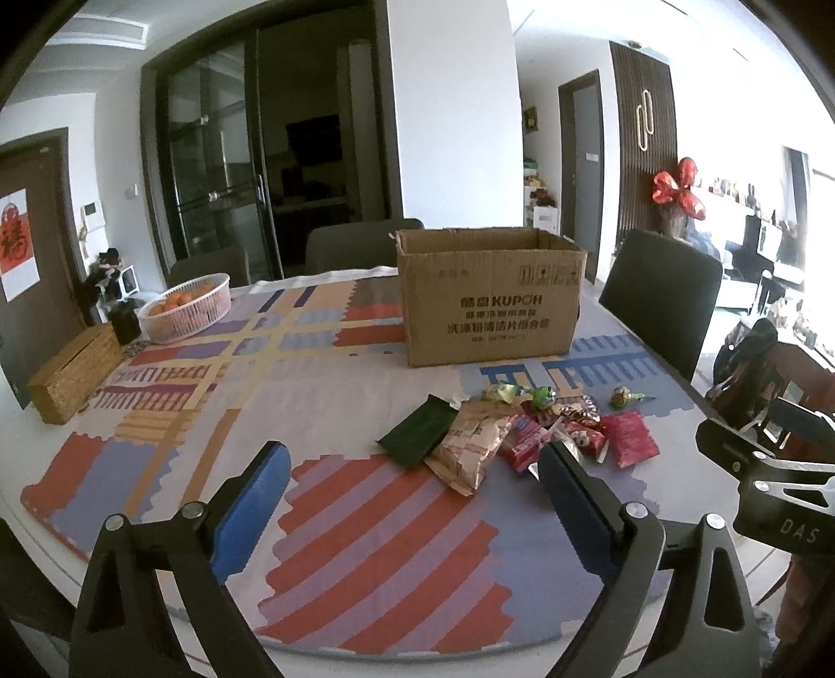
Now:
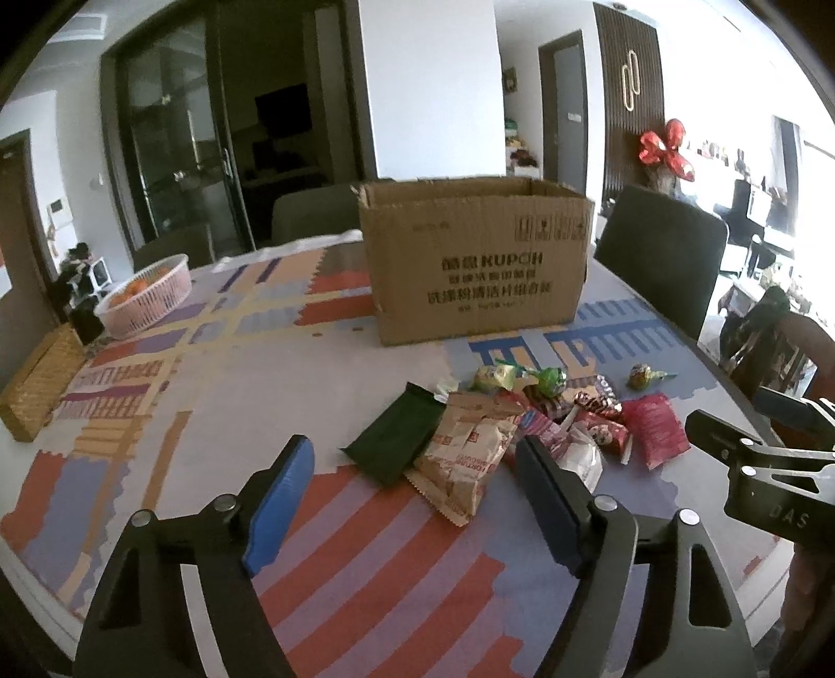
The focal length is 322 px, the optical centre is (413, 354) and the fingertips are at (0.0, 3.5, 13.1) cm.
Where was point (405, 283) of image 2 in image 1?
[431, 317]
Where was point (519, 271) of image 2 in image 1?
[522, 310]
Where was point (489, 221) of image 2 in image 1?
[499, 269]
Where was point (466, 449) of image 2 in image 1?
[472, 439]
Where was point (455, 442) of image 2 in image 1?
[464, 434]
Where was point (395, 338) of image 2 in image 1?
[420, 361]
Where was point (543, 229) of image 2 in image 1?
[542, 276]
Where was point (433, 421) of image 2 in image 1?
[448, 423]
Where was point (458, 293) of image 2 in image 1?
[472, 326]
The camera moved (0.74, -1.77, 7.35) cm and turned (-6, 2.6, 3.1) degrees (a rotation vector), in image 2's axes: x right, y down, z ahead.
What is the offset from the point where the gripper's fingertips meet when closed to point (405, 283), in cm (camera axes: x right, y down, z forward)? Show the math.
In image 1: (431, 317)
Lens distortion: small
Without the rotation = (431, 317) rotated by (6, -2.6, -3.1) degrees = (414, 282)
Parallax in x = 414 - 405 = 9 px, too small to triangulate
Estimated depth ≈ 29.1 cm
Right of the camera ≈ -0.7 cm
Down from the camera ≈ -6.6 cm
Offset = (right, down, depth) - fingertips = (-0.7, -6.6, 29.1) - (0.0, 3.5, 13.1) = (-0.7, -10.1, 16.0) cm
If I closed now, would that point be between the fingertips? no
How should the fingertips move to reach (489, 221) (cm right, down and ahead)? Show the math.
In image 1: (499, 269)
Lens distortion: small
Without the rotation = (499, 269) rotated by (6, -2.6, -3.1) degrees = (480, 229)
Parallax in x = 480 - 489 = -9 px, too small to triangulate
Estimated depth ≈ 25.9 cm
Right of the camera ≈ 6.7 cm
Down from the camera ≈ -11.7 cm
Offset = (right, down, depth) - fingertips = (6.7, -11.7, 25.9) - (0.0, 3.5, 13.1) = (6.7, -15.2, 12.8) cm
If I closed now, would that point be between the fingertips? no
